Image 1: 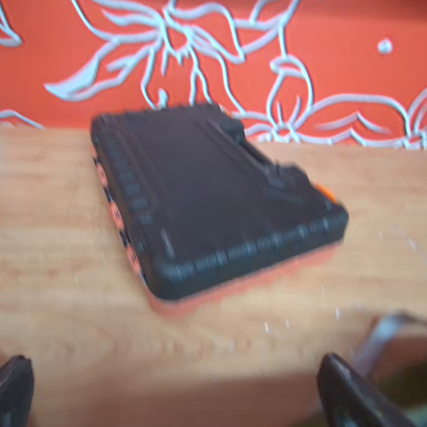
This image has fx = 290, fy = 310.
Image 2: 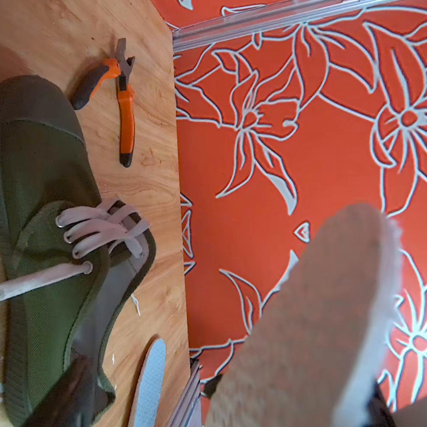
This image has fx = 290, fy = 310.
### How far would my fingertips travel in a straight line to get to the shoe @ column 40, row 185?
15.6 cm.

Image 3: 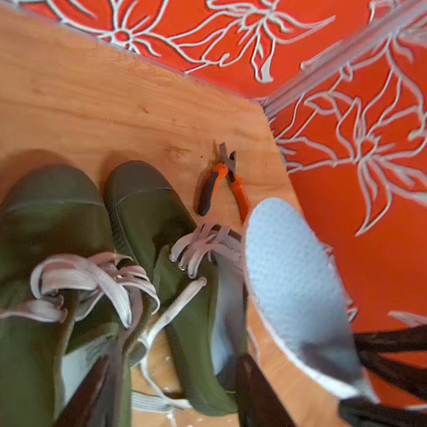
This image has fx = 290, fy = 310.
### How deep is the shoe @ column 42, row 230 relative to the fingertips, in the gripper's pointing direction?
13.5 cm.

